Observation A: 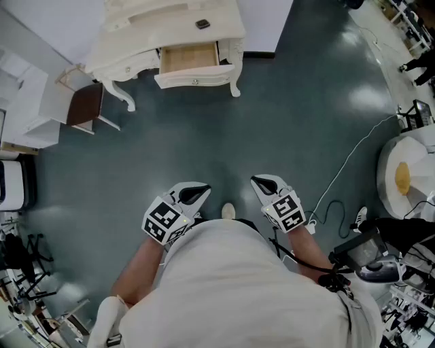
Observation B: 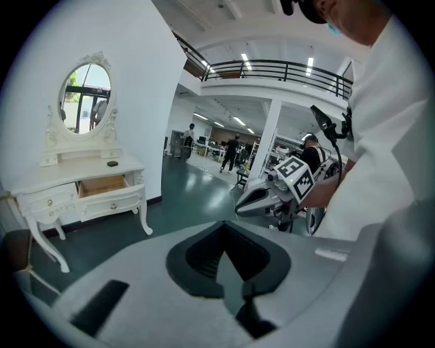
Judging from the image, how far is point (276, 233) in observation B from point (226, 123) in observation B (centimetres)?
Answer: About 556.8 cm, straight-line.
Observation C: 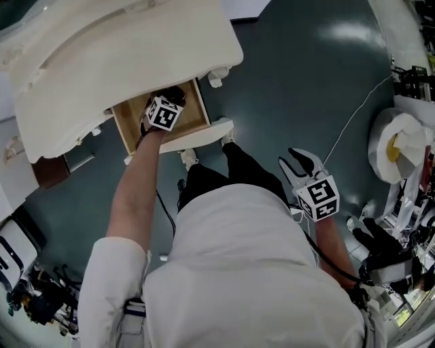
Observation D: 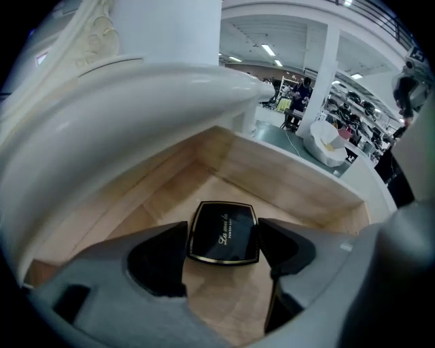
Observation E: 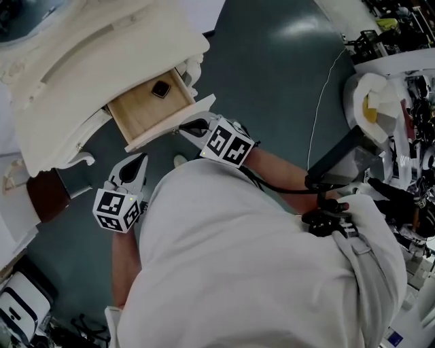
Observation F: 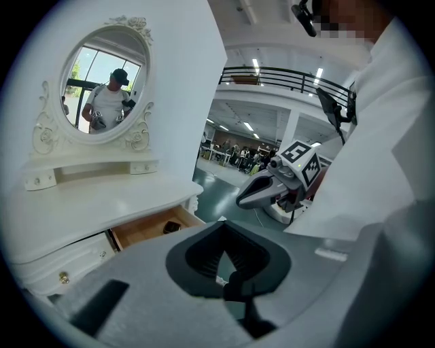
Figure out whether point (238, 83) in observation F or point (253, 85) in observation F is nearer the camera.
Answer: Point (253, 85) in observation F, by the look of it.
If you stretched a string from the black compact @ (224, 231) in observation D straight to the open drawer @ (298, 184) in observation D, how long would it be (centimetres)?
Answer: I get 10.0 cm.
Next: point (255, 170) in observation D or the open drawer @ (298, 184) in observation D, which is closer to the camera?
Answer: It looks like the open drawer @ (298, 184) in observation D is nearer.
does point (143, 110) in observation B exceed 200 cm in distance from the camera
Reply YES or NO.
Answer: NO
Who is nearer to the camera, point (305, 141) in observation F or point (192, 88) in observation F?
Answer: Point (192, 88) in observation F.
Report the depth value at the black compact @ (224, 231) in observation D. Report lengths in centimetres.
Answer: Roughly 9.5 cm from the viewpoint.
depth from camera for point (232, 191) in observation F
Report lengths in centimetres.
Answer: Roughly 273.3 cm from the viewpoint.
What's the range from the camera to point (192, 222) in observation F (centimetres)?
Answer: I'd estimate 45.1 cm.
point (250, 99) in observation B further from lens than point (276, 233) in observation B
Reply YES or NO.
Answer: YES
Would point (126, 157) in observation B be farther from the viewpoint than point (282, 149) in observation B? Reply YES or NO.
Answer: NO
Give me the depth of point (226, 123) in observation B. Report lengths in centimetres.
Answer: Its depth is about 497.7 cm.
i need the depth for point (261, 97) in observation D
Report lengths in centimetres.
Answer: 14.0 cm or so.
